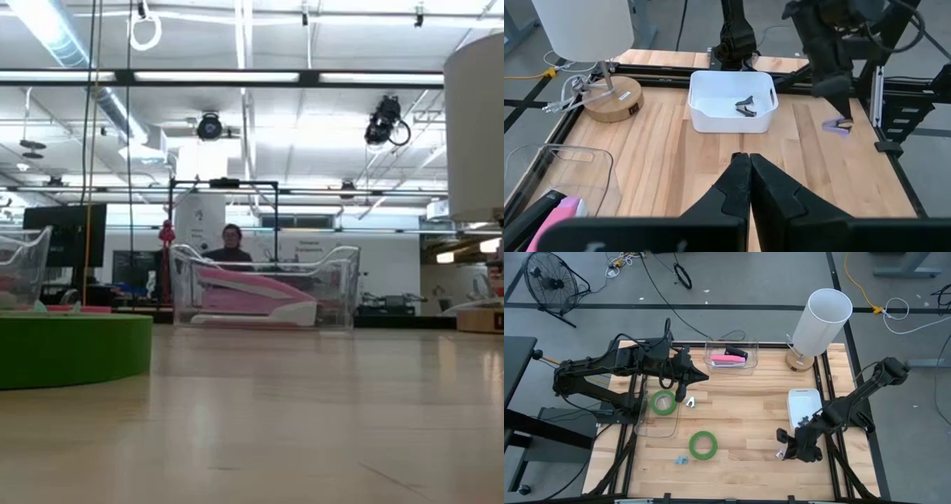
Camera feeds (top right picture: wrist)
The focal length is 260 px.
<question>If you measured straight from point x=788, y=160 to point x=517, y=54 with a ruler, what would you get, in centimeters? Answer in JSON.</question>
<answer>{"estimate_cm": 269.9}</answer>
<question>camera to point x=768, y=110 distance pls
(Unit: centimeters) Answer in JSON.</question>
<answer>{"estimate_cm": 61.6}</answer>
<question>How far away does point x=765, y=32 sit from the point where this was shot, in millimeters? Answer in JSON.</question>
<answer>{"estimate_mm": 2767}</answer>
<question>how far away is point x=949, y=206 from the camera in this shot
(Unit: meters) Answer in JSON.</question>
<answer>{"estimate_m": 1.370}</answer>
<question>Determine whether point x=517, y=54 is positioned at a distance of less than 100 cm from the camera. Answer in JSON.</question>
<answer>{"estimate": false}</answer>
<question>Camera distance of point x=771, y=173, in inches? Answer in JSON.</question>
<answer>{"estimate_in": 3.4}</answer>
